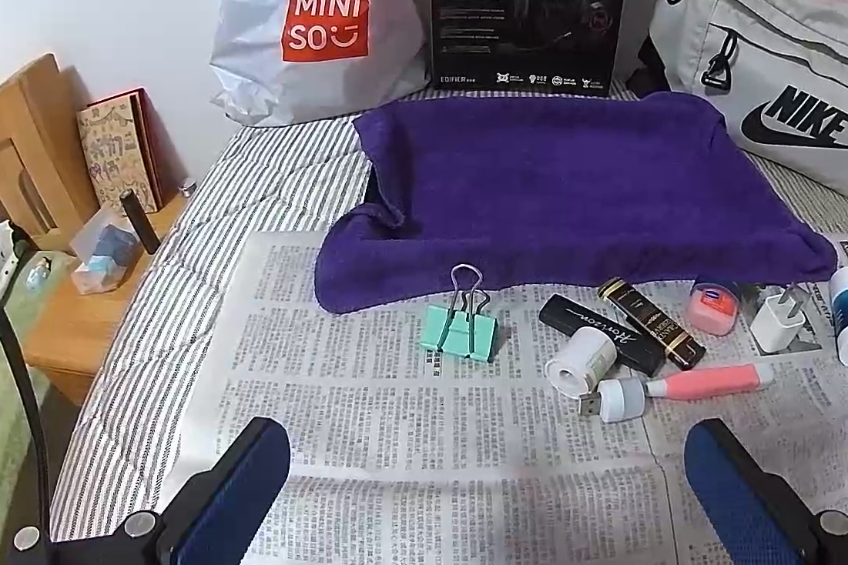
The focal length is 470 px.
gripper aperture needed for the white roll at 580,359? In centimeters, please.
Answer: 2.8 centimeters
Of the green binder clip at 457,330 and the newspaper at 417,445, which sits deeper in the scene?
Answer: the green binder clip
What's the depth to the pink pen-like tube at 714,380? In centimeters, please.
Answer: 25.5 centimeters
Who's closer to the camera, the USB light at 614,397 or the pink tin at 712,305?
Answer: the USB light
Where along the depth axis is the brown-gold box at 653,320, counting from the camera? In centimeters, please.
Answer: 28.6 centimeters
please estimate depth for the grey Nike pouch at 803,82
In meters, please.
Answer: 0.372 meters
